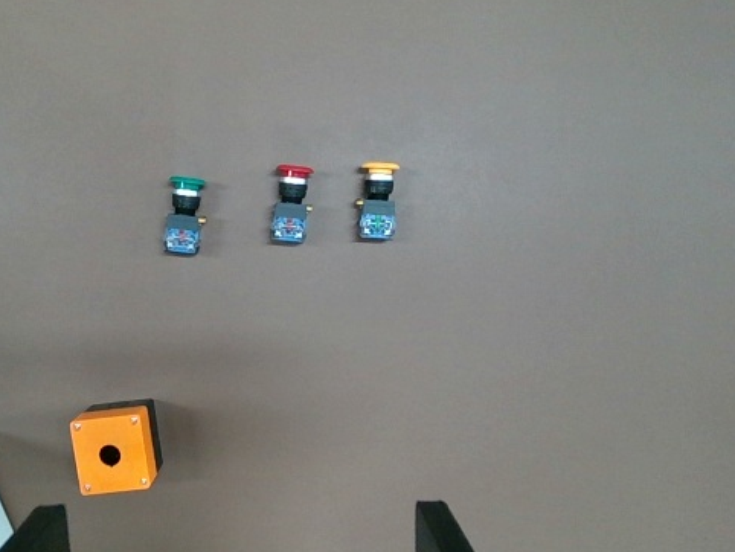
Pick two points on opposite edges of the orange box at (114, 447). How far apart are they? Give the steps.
True size ≈ 8.5 cm
Edges: (74, 452), (159, 442)
Apparent size = √((159 − 74)² + (452 − 442)²) = 86 px
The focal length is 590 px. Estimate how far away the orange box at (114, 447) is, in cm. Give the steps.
Distance from the camera = focal length × true size ÷ apparent size = 590 × 8.5 ÷ 86 = 58.3 cm
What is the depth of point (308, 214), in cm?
62.8
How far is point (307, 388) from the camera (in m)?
0.645
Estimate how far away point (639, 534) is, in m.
0.656
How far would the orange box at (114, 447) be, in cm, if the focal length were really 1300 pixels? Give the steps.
Distance from the camera = focal length × true size ÷ apparent size = 1300 × 8.5 ÷ 86 = 128.5 cm
